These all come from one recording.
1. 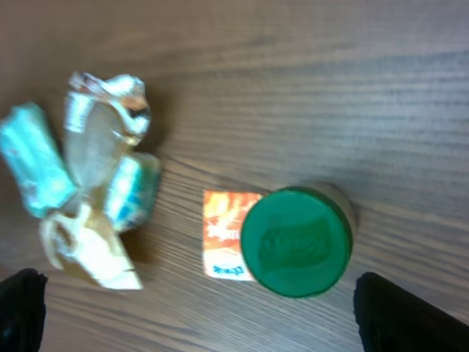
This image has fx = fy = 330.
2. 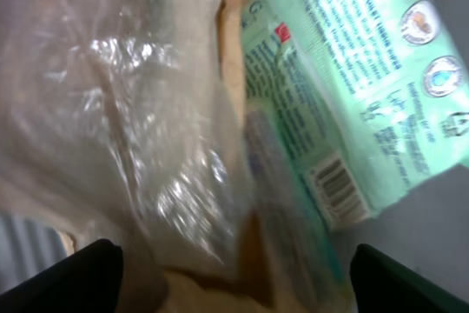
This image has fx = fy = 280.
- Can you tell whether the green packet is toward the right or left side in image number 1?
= left
